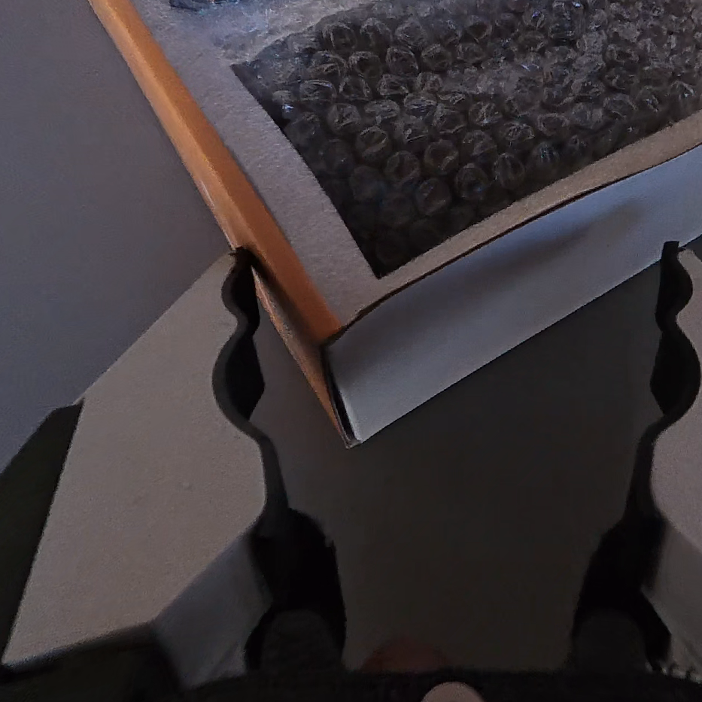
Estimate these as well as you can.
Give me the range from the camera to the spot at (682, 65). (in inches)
Depth: 6.3 in.

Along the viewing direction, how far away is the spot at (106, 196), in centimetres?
24.0 cm, roughly.

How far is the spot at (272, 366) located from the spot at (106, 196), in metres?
Somewhere around 0.093 m.

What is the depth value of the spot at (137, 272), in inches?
Close to 9.0 in.

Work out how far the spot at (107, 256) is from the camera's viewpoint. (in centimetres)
I'd estimate 23.1 cm.

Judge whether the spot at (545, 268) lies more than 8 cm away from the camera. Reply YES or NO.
YES

